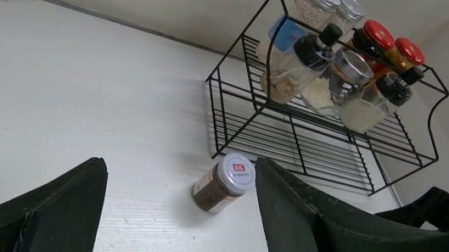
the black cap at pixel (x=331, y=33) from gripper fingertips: 39 centimeters
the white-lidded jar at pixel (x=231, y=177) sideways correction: right by 6 centimeters
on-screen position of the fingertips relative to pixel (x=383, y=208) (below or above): above
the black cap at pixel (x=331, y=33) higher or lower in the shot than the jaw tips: higher
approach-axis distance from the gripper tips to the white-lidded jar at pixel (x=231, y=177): 16 centimeters
